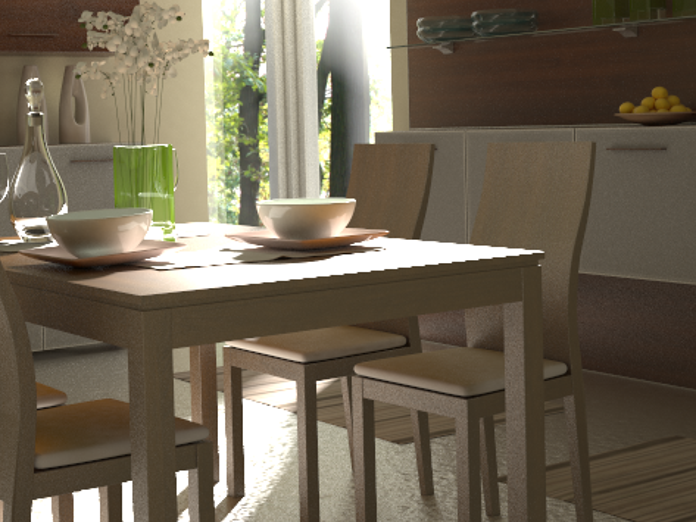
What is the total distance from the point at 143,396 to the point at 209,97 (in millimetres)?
4963

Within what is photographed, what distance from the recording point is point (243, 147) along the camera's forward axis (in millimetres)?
7269

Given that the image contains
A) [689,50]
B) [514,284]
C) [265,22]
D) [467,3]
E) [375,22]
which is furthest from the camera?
[265,22]

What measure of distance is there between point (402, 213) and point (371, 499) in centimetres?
86

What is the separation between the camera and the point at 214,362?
3967 mm

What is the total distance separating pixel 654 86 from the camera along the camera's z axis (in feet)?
17.3

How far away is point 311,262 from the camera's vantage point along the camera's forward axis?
2.75m

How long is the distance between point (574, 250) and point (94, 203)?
135 inches

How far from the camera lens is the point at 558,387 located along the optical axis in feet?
10.8

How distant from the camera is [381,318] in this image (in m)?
2.62

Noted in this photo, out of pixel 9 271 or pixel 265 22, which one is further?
pixel 265 22

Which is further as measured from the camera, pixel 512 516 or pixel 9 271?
pixel 512 516

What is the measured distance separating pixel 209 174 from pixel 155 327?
4903 mm

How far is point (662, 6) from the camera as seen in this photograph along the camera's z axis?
5027 mm

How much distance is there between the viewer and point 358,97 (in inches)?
275

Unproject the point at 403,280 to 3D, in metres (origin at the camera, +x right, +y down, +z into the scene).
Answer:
(0.11, 0.04, 2.65)

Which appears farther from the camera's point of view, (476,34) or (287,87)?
(287,87)

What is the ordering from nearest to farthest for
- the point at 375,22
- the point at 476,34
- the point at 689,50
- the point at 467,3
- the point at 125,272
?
the point at 125,272 < the point at 689,50 < the point at 476,34 < the point at 467,3 < the point at 375,22

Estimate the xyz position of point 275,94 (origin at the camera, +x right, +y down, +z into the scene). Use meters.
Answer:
(-0.41, -0.94, 7.36)

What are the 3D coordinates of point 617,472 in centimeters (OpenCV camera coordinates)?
(81, 63, 406)

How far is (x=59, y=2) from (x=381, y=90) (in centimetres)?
177

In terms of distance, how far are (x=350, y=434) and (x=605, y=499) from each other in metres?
0.78

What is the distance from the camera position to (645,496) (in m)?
3.82
